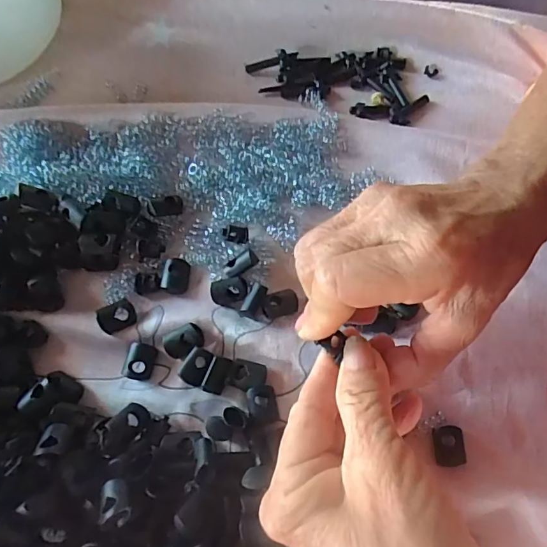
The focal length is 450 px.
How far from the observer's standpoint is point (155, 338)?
0.27 meters

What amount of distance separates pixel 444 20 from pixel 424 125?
0.08 m

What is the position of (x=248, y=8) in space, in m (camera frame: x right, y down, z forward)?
(-0.015, -0.194, 0.344)

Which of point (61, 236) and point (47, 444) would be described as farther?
point (61, 236)

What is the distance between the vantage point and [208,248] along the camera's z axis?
28.6 cm

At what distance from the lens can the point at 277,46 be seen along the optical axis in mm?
338

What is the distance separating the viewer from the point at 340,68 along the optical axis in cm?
33.2

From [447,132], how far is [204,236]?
17.5 centimetres

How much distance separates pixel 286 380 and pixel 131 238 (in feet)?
0.43

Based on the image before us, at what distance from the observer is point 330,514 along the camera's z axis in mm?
157

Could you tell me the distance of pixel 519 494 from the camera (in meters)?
0.20

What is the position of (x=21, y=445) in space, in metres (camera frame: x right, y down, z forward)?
(-0.119, 0.084, 0.234)

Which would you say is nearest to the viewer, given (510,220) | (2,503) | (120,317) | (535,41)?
(510,220)

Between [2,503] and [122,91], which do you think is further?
[122,91]

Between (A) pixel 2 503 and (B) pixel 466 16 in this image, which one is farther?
(B) pixel 466 16

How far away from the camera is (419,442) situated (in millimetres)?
219

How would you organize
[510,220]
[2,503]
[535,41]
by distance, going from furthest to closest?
[535,41]
[2,503]
[510,220]

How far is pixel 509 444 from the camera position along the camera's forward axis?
0.22 metres

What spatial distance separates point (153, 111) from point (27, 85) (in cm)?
10.5

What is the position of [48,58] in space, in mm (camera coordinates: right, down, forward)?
(-159, -156, 361)

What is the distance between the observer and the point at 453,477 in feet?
0.69

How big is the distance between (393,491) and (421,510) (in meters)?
0.01

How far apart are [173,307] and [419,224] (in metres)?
0.16
